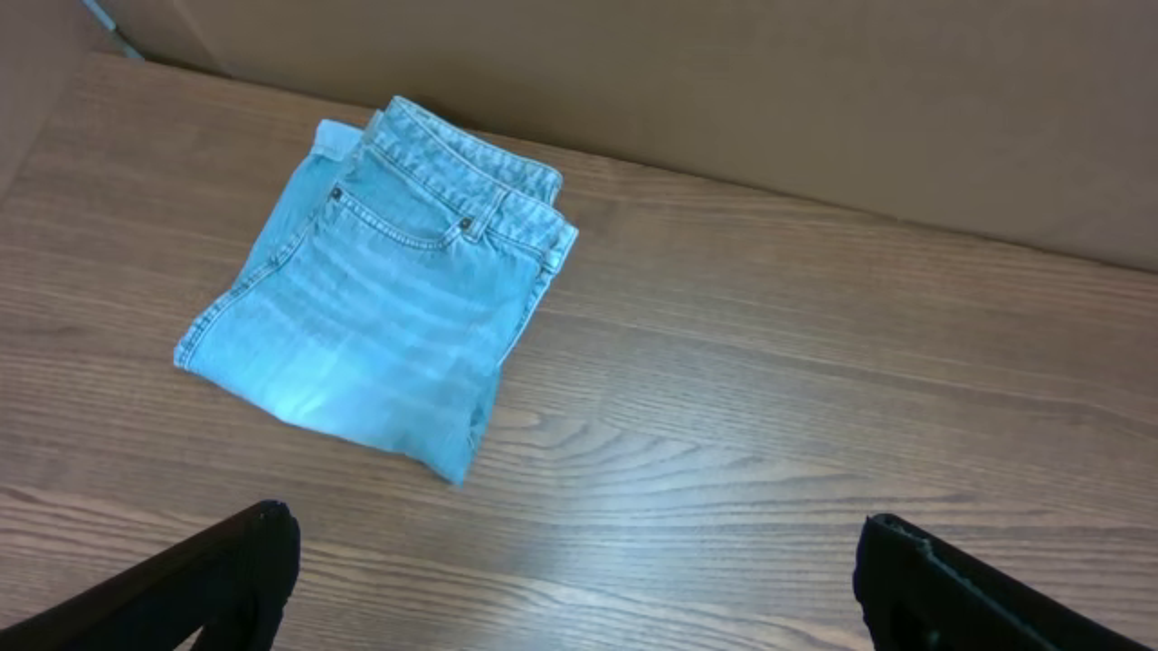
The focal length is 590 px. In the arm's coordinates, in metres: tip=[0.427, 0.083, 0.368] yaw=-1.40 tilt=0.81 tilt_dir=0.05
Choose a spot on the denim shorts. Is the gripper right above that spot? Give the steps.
Denim shorts: at (359, 331)
Spot straight below the gripper: (513, 535)
Error right in the image ≈ -0.126 m
Error up in the image ≈ 0.146 m
Image right, in the arm's axes = (cos(yaw), sin(yaw)) = (cos(-1.40), sin(-1.40)) = (0.170, -0.985)
Image up, in the arm's axes = (-sin(yaw), cos(yaw)) = (0.985, 0.170)
Move = error right × image right + error up × image up = -0.126 × (0.170, -0.985) + 0.146 × (0.985, 0.170) = (0.122, 0.149) m
Target = tip + move = (0.427, 0.083) + (0.122, 0.149) = (0.549, 0.232) m
Length of the move = √(0.122² + 0.149²) = 0.193 m
Lined up (within 0.02 m)? 0.193 ≥ 0.02, so no
